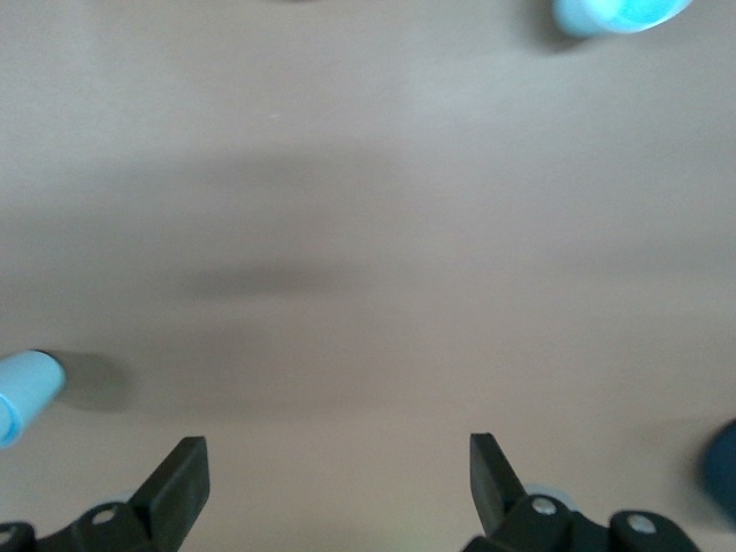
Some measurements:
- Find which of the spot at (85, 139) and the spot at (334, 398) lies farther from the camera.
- Farther: the spot at (334, 398)
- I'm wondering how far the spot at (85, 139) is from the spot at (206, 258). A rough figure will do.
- I get 0.16 meters.
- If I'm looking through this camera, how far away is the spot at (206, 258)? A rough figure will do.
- Approximately 0.46 meters.
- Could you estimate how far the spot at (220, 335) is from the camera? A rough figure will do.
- 0.49 meters from the camera.
